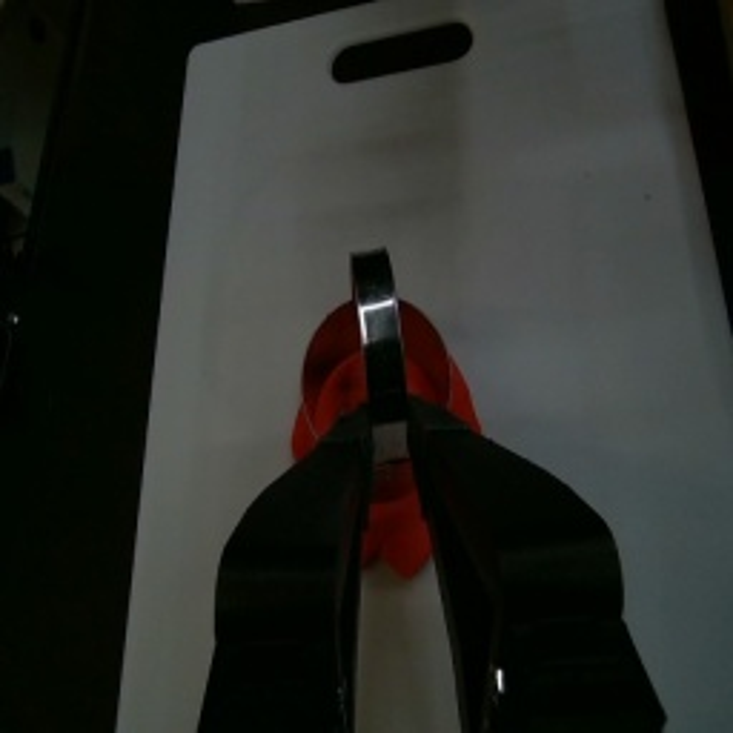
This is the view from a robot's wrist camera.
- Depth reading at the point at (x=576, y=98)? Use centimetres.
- 23.2 centimetres.
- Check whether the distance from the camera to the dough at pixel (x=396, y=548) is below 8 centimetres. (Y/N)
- N.
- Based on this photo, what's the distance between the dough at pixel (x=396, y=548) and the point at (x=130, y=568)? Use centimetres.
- 13.5 centimetres.
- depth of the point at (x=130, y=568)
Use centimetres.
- 21.9 centimetres.
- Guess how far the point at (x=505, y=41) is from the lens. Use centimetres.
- 25.0 centimetres.
